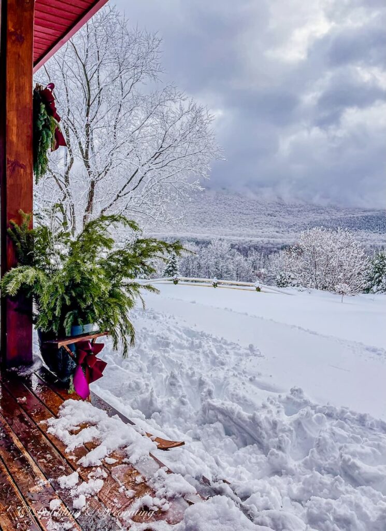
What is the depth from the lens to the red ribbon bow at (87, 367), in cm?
202.3
